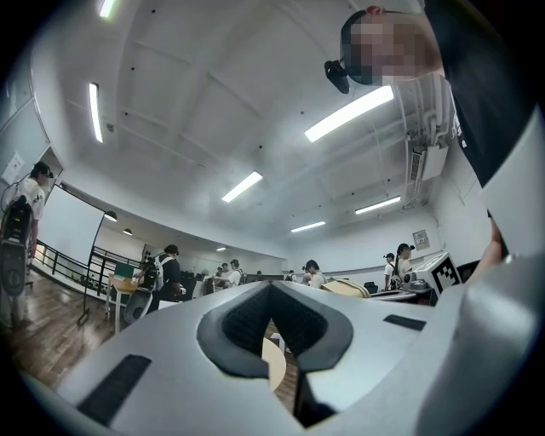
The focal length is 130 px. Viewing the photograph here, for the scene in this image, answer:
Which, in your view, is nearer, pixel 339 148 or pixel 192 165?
pixel 339 148

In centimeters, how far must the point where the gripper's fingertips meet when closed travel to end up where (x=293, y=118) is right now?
269.6

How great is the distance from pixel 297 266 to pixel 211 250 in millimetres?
5057

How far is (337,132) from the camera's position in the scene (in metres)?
2.077

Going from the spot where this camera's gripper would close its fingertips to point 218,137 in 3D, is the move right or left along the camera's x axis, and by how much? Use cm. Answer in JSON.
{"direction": "left", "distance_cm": 111.5}

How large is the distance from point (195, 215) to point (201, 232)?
0.567m

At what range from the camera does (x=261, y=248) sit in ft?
16.709

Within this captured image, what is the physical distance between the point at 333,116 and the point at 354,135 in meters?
1.323

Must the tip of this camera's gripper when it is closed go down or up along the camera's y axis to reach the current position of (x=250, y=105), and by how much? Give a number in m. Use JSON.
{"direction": "up", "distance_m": 2.050}

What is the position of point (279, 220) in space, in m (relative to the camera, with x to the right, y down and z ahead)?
(0.382, 0.067, 5.128)

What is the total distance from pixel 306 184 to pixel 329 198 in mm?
980

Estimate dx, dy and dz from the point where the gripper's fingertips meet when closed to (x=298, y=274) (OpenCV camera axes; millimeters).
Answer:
(1251, 2451, 5292)

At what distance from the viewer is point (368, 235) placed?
4067 millimetres

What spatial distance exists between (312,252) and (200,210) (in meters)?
4.635

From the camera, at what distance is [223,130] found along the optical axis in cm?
225.8

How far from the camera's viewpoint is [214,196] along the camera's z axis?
406.5 centimetres

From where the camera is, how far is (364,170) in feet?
8.823

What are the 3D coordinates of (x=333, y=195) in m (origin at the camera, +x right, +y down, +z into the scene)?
(1.888, -0.690, 3.596)

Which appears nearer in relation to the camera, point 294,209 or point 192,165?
point 192,165

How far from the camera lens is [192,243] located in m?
6.664

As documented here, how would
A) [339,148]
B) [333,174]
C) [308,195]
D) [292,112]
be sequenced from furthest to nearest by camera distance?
1. [308,195]
2. [333,174]
3. [339,148]
4. [292,112]

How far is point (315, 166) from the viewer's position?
2808 millimetres

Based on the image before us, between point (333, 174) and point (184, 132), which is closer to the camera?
point (184, 132)

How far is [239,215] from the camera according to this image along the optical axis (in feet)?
15.603

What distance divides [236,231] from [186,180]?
234.0 centimetres

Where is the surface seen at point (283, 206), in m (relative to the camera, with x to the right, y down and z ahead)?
(0.437, -0.405, 4.315)

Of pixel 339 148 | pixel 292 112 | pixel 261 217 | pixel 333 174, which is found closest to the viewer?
pixel 292 112
